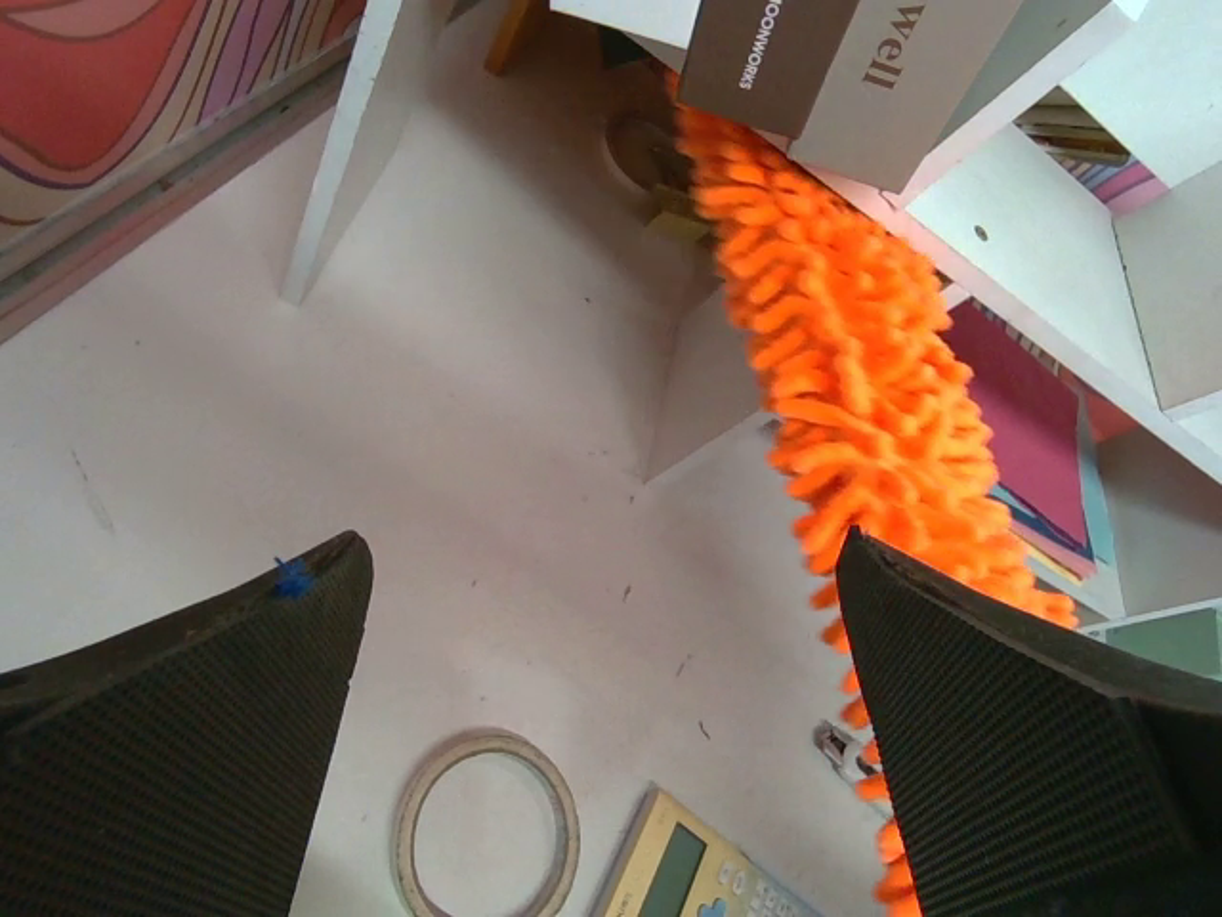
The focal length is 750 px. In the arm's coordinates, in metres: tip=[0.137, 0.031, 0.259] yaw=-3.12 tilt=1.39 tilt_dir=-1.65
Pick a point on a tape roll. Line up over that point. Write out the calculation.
Tape roll: pixel (464, 746)
Going straight down, the gripper lands at: (322, 719)
Offset right in the image ≈ 0.067 m
Offset up in the image ≈ -0.007 m
Image right, in the arm's axes = (cos(yaw), sin(yaw)) = (cos(-3.12), sin(-3.12)) = (-1.000, -0.022)
Image up, in the arm's axes = (-sin(yaw), cos(yaw)) = (0.022, -1.000)
Move = offset right · image right + offset up · image up = 0.067 · (-1.000, -0.022) + (-0.007) · (0.022, -1.000) = (-0.067, 0.006) m
New position = tip + move = (0.137, 0.031) + (-0.067, 0.006) = (0.070, 0.037) m
Length of the move = √((-0.067)² + 0.006²) = 0.067 m
Lined up before moving (within 0.02 m)? 0.067 ≥ 0.02, so no
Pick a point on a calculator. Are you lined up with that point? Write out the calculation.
Calculator: pixel (676, 868)
Going straight down, the gripper lands at: (322, 719)
Offset right in the image ≈ 0.184 m
Offset up in the image ≈ -0.061 m
Image right, in the arm's axes = (cos(yaw), sin(yaw)) = (cos(-3.12), sin(-3.12)) = (-1.000, -0.022)
Image up, in the arm's axes = (-sin(yaw), cos(yaw)) = (0.022, -1.000)
Move = offset right · image right + offset up · image up = 0.184 · (-1.000, -0.022) + (-0.061) · (0.022, -1.000) = (-0.185, 0.057) m
New position = tip + move = (0.137, 0.031) + (-0.185, 0.057) = (-0.048, 0.088) m
Length of the move = √((-0.185)² + 0.057²) = 0.194 m
Lined up (within 0.02 m)? 0.194 ≥ 0.02, so no
